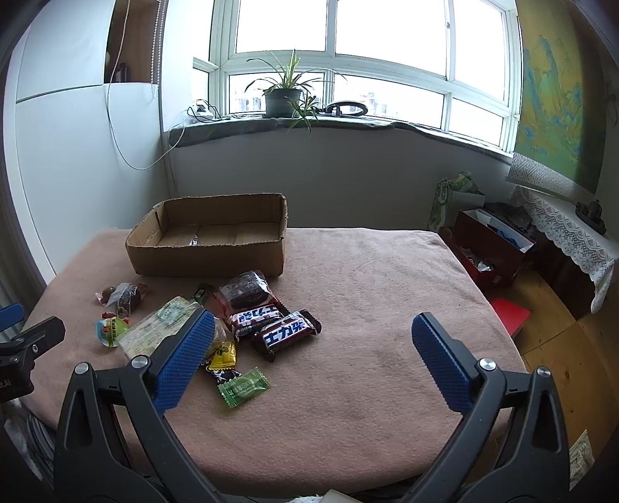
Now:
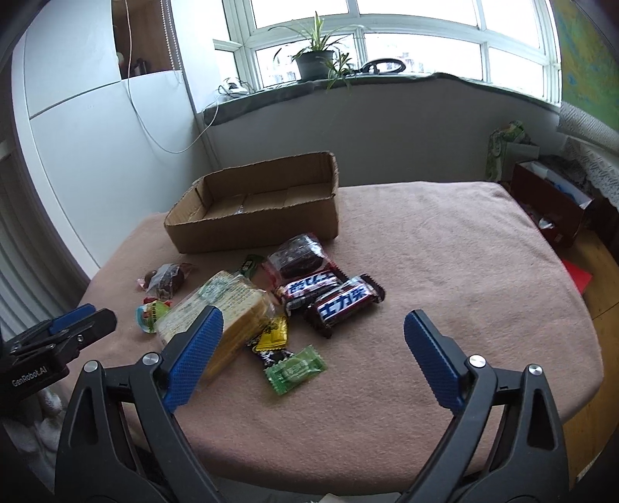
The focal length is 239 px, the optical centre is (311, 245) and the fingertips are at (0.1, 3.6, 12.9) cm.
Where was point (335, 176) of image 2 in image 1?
[284, 220]
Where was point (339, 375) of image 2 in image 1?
[281, 393]
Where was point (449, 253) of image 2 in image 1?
[381, 295]
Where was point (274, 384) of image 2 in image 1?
[226, 398]
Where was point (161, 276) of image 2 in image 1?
[120, 294]
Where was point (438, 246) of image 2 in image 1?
[371, 288]
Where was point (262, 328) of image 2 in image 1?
[214, 350]
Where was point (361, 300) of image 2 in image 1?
[300, 331]
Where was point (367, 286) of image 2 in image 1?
[306, 320]
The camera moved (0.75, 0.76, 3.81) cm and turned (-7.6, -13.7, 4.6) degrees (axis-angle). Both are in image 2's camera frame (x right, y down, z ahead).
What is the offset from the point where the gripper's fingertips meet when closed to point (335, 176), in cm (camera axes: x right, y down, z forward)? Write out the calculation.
In image 1: (284, 220)
Lens distortion: too large to triangulate
Depth by eye ~ 30.6 cm
Right of the camera ~ 3.2 cm
Down from the camera ~ -9.1 cm
Offset = (right, down, depth) - fingertips = (3.2, -9.1, 30.6) - (0.1, 3.6, 12.9) = (3.1, -12.7, 17.7) cm
Between the fingers? no
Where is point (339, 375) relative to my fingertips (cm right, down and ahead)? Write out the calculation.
In image 1: (281, 393)
Lens distortion: too large to triangulate
Depth by eye ~ 17.2 cm
Right of the camera ~ 2.3 cm
Down from the camera ~ 10.6 cm
Offset = (right, down, depth) - fingertips = (2.3, 10.6, 17.2) - (0.1, 3.6, 12.9) = (2.2, 7.0, 4.3) cm
Between the fingers? no
